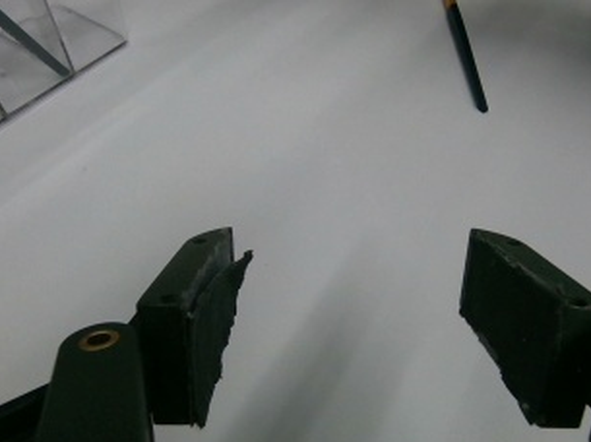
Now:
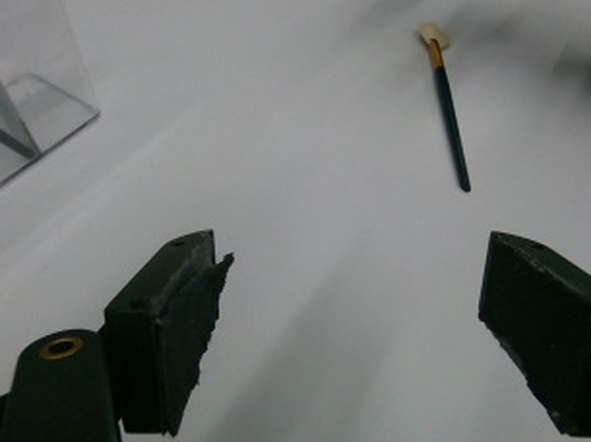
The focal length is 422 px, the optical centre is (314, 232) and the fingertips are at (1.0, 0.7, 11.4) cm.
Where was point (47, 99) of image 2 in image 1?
[78, 27]
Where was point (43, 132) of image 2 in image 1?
[78, 52]
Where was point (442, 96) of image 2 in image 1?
[456, 29]
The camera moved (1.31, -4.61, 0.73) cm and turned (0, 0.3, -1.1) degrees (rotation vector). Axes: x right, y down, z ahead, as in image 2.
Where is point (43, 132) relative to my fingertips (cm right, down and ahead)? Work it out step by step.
Same point in image 1: (78, 52)
Lens distortion: small
With the camera's turn undone = (78, 52) rotated by (0, -0.3, 1.1) degrees = (79, 47)
Parallax in y = 47 − 132 = -85 px
Pixels from centre = 47 − 232 = -185 px
Depth = (focal length × move down − pixels from centre × move ahead) ÷ parallax = (422 × (-4.61) − (-185) × 0.73) ÷ (-85) = (-1945.42 − (-135.05)) ÷ (-85) = -1810.37 ÷ (-85) = 21.3 cm
Right of the camera ≈ -13.8 cm
Down from the camera ≈ -5.1 cm
Offset = (right, down, depth) − fingertips = (-13.8, -5.1, 21.3) − (1.0, 0.7, 11.4) = (-14.8, -5.8, 9.9) cm
Between the fingers? no
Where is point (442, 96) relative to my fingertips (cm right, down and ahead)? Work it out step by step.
Same point in image 1: (456, 29)
Lens distortion: small
With the camera's turn undone = (456, 29) rotated by (0, -0.3, 1.1) degrees = (457, 32)
Parallax in y = 32 − 96 = -64 px
Pixels from centre = 32 − 232 = -200 px
Depth = (focal length × move down − pixels from centre × move ahead) ÷ parallax = (422 × (-4.61) − (-200) × 0.73) ÷ (-64) = (-1945.42 − (-146)) ÷ (-64) = -1799.42 ÷ (-64) = 28.1 cm
Right of the camera = (x − centre x) × depth ÷ focal length = (442 − 314) × 28.1 ÷ 422 = 8.5 cm
Down from the camera = (y − centre y) × depth ÷ focal length = (96 − 232) × 28.1 ÷ 422 = -9.1 cm
Offset = (right, down, depth) − fingertips = (8.5, -9.1, 28.1) − (1.0, 0.7, 11.4) = (7.5, -9.8, 16.7) cm
Between the fingers? no
